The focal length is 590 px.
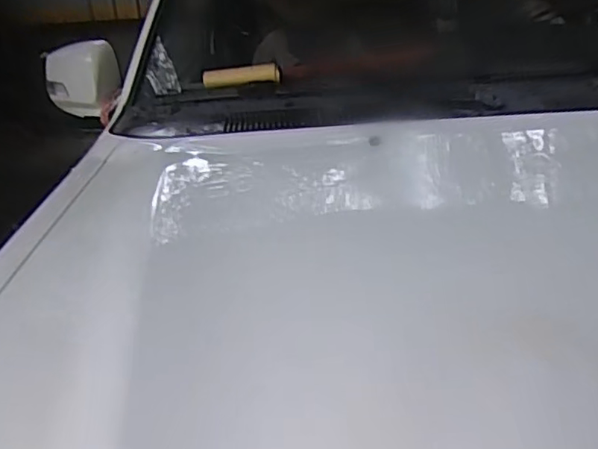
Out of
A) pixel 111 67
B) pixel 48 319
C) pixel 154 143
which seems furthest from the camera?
pixel 111 67

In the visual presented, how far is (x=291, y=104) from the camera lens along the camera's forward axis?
112.2 centimetres

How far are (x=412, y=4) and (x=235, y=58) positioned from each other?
739 millimetres

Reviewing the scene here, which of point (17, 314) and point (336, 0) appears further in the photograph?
point (336, 0)

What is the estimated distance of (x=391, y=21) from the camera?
238.6 centimetres

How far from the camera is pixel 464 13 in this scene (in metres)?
2.392

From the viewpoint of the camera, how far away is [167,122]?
1135 millimetres

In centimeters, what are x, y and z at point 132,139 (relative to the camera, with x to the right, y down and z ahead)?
(-29.8, -15.1, 105.3)

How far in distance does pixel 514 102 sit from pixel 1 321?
0.856 meters

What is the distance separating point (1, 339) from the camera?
58.8cm

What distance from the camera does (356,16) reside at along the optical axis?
7.812ft

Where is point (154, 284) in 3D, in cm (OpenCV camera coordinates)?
(-14.3, 6.0, 58.6)

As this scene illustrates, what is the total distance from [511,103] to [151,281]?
0.721 metres

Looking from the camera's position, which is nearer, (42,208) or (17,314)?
(17,314)

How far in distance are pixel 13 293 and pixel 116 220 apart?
15.3cm

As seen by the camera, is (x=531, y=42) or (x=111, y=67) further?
(x=531, y=42)

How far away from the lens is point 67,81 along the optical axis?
144.3 cm

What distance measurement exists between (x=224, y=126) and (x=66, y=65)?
65.4 centimetres

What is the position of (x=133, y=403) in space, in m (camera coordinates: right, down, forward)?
(-0.132, 0.142, 0.468)

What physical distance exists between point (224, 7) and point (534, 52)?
1.272 meters

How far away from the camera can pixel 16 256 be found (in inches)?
29.46

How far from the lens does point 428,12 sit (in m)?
2.375

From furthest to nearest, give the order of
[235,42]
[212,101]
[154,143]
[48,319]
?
[235,42] → [212,101] → [154,143] → [48,319]
